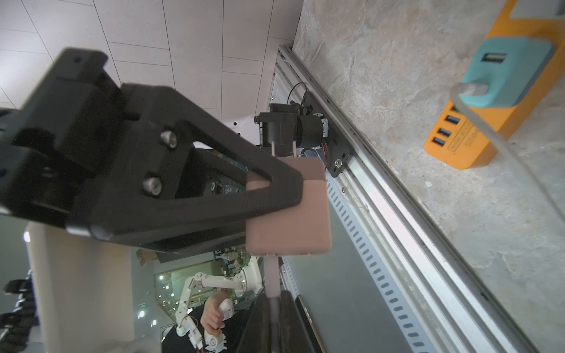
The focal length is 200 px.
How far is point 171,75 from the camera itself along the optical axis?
0.57 metres

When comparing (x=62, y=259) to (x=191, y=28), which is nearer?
(x=62, y=259)

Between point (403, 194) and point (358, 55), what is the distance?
22.5 cm

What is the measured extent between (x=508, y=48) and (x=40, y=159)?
0.842ft

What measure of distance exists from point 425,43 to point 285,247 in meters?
0.30

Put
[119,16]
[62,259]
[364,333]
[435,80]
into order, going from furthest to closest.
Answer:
[119,16], [364,333], [435,80], [62,259]

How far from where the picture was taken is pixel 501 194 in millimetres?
195

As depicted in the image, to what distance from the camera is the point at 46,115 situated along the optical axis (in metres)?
0.07

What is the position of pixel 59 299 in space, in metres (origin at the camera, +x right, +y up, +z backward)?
(-0.082, -0.040, -0.076)

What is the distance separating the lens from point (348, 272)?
41.6 centimetres

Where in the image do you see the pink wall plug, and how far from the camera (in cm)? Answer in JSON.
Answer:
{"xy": [293, 220], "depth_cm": 9.7}

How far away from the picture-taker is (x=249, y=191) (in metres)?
0.09

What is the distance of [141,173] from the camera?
0.08 m

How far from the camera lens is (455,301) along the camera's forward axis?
0.24m

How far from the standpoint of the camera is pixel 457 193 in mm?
227

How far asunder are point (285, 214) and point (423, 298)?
30.2 centimetres

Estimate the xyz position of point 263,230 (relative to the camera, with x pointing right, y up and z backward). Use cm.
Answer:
(-0.5, -1.9, -9.5)

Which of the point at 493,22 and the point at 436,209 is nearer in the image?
the point at 493,22
